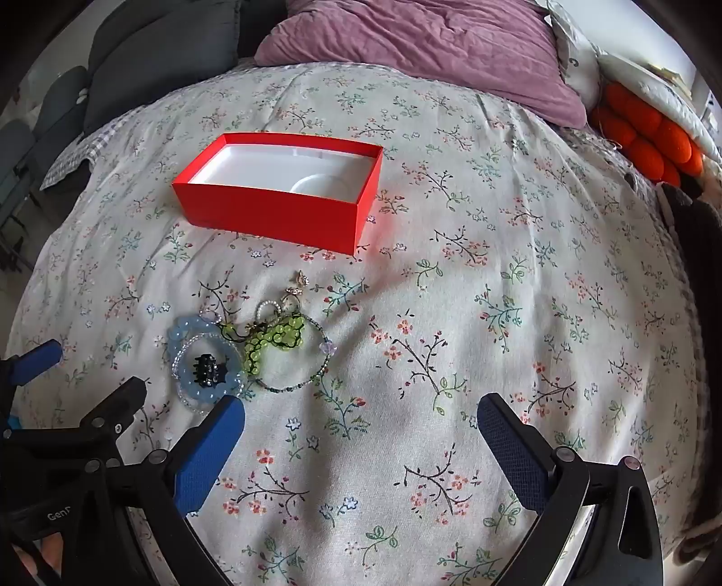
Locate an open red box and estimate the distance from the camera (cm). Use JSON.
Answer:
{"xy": [270, 212], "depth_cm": 20.1}

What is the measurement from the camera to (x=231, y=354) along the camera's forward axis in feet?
0.604

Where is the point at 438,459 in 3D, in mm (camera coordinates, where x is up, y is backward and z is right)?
(-89, -154, 48)

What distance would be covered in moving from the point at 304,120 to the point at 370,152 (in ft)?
0.533

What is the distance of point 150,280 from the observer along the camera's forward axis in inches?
7.90

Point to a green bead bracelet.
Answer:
(270,340)

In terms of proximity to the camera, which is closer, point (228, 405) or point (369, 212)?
point (228, 405)

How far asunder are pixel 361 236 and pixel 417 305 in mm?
86

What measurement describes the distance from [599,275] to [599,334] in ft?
0.276

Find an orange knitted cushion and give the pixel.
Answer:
(650,130)

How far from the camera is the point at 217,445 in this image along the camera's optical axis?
3.14 inches

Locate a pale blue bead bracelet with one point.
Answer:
[180, 336]

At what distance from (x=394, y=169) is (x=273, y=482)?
12.27 inches

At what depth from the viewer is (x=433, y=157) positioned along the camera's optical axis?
0.938ft

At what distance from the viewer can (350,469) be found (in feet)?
0.495

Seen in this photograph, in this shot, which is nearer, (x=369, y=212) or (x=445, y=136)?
(x=369, y=212)

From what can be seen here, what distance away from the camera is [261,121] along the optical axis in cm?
31.0

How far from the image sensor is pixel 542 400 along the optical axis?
0.572 feet

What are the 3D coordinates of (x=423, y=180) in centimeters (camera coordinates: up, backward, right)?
(14.7, -27.0, 6.6)

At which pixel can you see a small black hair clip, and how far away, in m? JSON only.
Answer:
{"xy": [207, 372], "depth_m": 0.170}

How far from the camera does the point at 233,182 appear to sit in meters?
0.217

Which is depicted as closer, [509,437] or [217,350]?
[509,437]

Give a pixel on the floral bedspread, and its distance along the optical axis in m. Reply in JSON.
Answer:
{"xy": [519, 293], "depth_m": 0.215}
